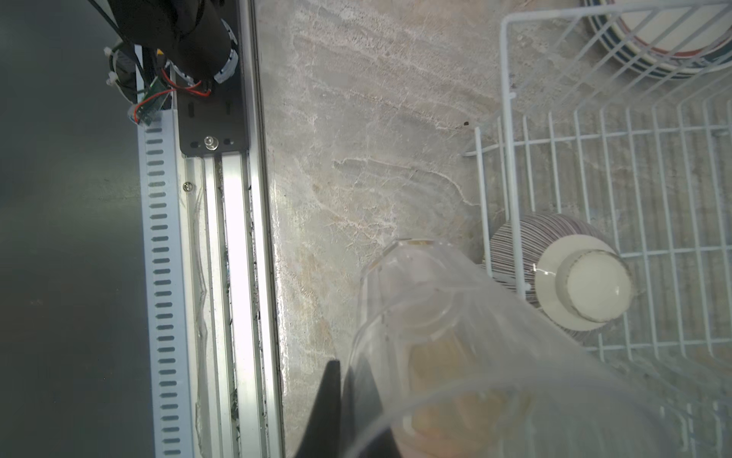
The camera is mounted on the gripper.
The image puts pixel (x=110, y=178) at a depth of 0.277 m.
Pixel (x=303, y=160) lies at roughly 0.276 m from the camera.
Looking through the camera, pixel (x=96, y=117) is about 0.279 m away.
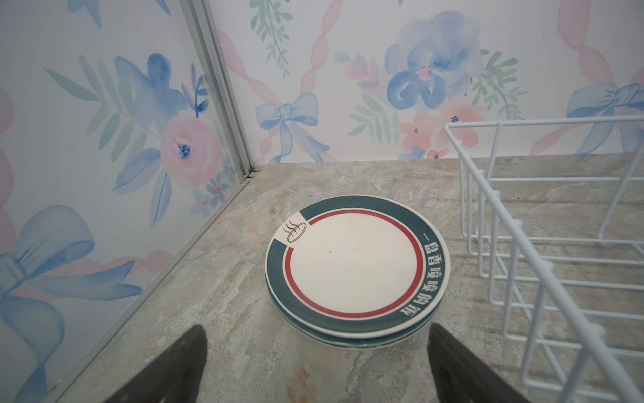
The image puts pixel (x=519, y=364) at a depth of 0.161 m.
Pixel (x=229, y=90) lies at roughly 0.471 m from the camera.
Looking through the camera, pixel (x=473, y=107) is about 0.405 m away.
